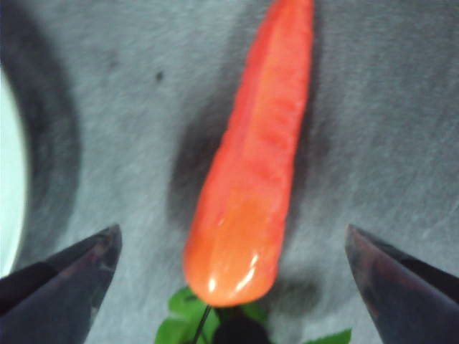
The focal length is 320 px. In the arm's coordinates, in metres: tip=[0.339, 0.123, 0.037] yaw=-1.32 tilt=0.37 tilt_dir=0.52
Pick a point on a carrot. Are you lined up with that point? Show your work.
Carrot: pixel (251, 173)
Where the gripper would land: (234, 233)
Error right in the image ≈ 0.006 m
Error up in the image ≈ 0.025 m
Image right, in the arm's axes = (cos(yaw), sin(yaw)) = (cos(-1.32), sin(-1.32)) = (0.248, -0.969)
Image up, in the arm's axes = (-sin(yaw), cos(yaw)) = (0.969, 0.248)
Move = error right · image right + error up · image up = 0.006 · (0.248, -0.969) + 0.025 · (0.969, 0.248) = (0.026, 0.000) m
Goal = tip + move = (0.339, 0.123) + (0.026, 0.000) = (0.365, 0.123) m
Length of the move = √(0.026² + 0.000²) = 0.026 m
Lined up (within 0.02 m)? 0.026 ≥ 0.02, so no
